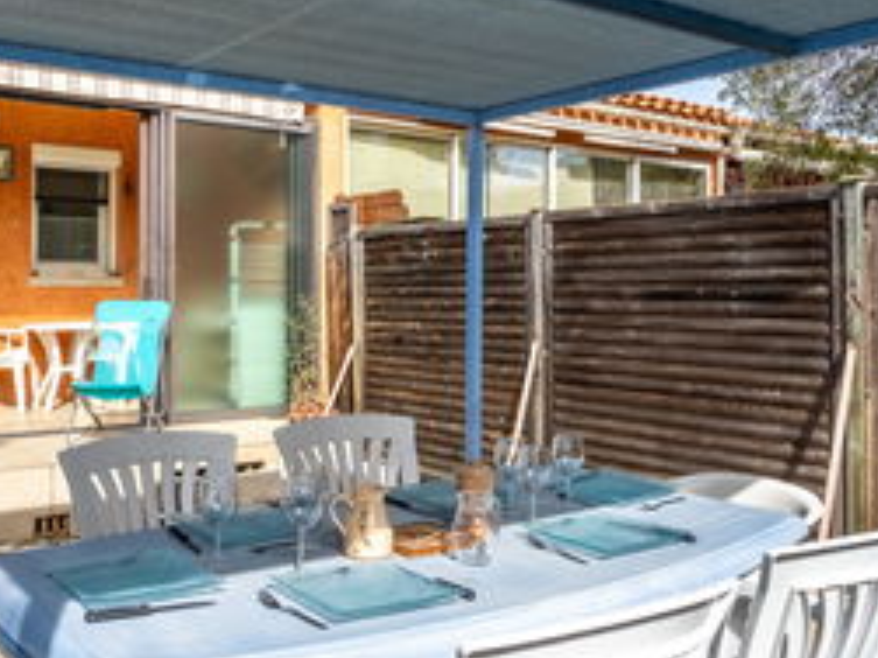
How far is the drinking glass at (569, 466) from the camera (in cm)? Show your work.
Opposite edges: (567, 431), (567, 499)
True size ≈ 20.1 cm
Size in the image = 499 - 431 = 68 px
Focal length ≈ 960 px
Depth = focal length × true size / size in the image = 960 × 20.1 / 68 = 283.8 cm
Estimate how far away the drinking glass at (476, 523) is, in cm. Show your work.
Opposite edges: (481, 491), (468, 564)
True size ≈ 17.7 cm
Size in the image = √((481 - 468)² + (564 - 491)²) = 74 px
Depth = focal length × true size / size in the image = 960 × 17.7 / 74 = 229.6 cm
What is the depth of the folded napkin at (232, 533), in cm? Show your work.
Opposite edges: (176, 536), (295, 523)
True size ≈ 29.6 cm
Size in the image = √((295 - 176)² + (536 - 523)²) = 120 px
Depth = focal length × true size / size in the image = 960 × 29.6 / 120 = 236.8 cm
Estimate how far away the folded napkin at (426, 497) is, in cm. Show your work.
Opposite edges: (389, 491), (456, 505)
True size ≈ 19.7 cm
Size in the image = √((456 - 389)² + (505 - 491)²) = 68 px
Depth = focal length × true size / size in the image = 960 × 19.7 / 68 = 278.1 cm
